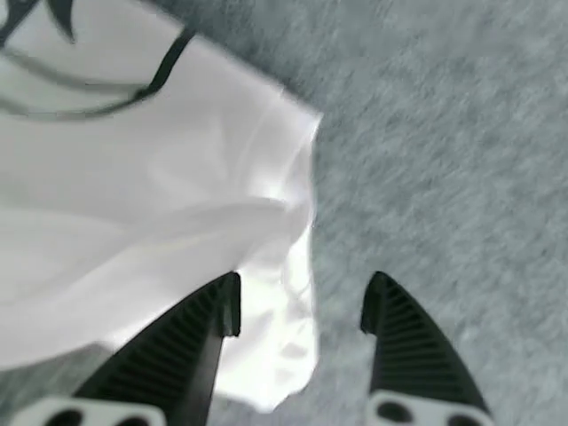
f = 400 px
> Is distance camera to the point at [304, 193] smaller than 0.25 m? (yes/no)
Yes.
> What's the z-distance of the point at [359, 255] from the camera?
Approx. 0.172 m.
> How far does the camera sit from the point at [127, 170]?
Approx. 0.158 m.
> Is the point at [71, 281] nearer than 0.064 m to the camera or not? (yes/no)
No.
> Let me know whether the point at [382, 122] is farther from the camera than 0.2 m. (yes/no)
No.
